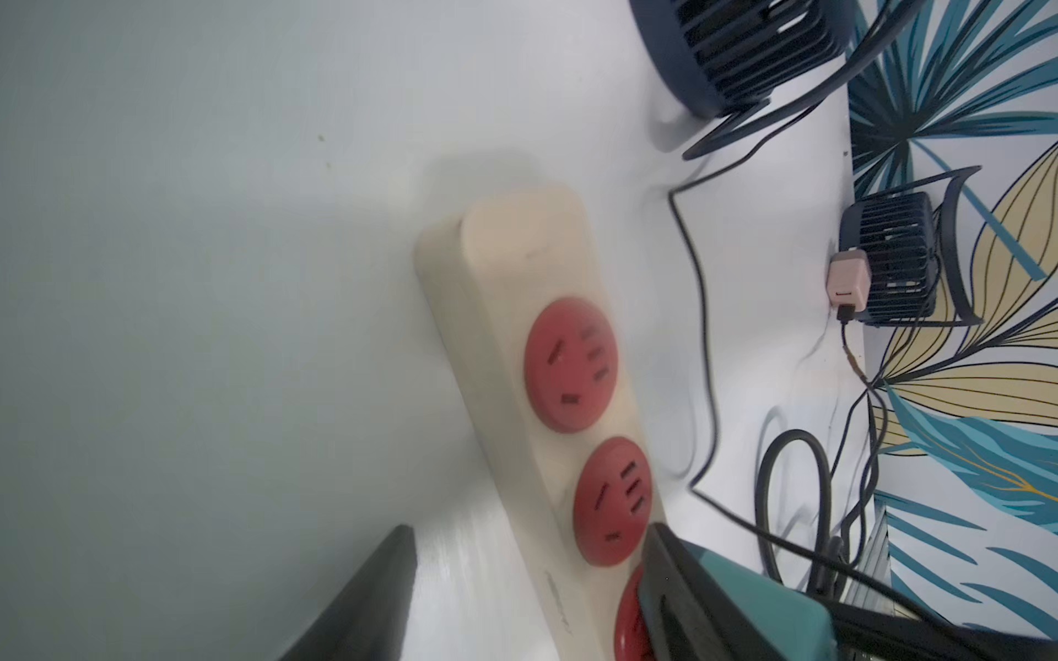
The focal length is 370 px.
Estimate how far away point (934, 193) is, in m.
0.446
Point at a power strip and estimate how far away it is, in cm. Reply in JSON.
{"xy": [505, 265], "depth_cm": 9.3}
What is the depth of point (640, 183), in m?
0.179
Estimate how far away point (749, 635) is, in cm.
6.1
